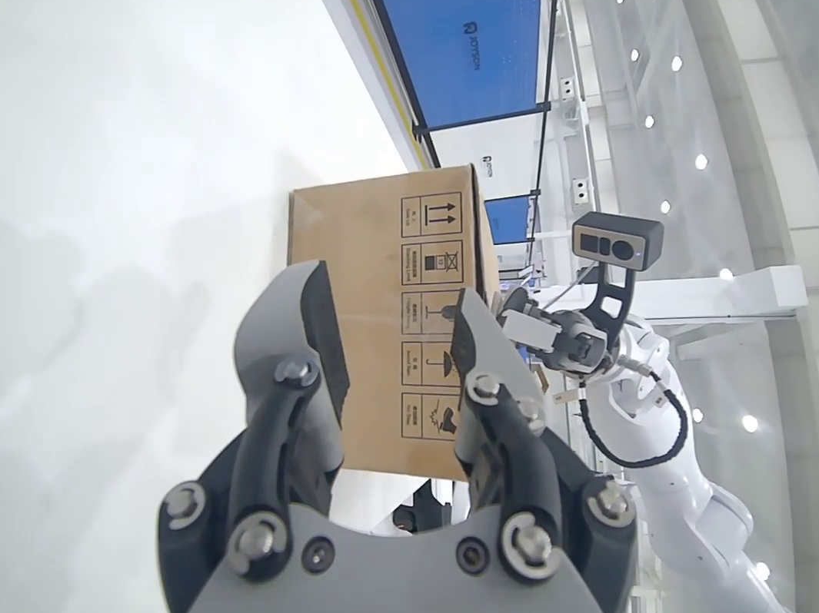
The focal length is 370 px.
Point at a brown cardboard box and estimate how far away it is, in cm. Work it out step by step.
Location: (403, 242)
Edge pixels: (380, 178), (424, 475)
Size in the image = sqrt((424 - 380)**2 + (475 - 178)**2) = 300 px
Real size ~ 23.2 cm
Distance = focal length * real size / size in the image = 370 * 23.2 / 300 = 28.6 cm
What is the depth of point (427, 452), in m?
0.264
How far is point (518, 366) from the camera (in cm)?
9.7
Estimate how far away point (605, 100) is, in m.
6.657
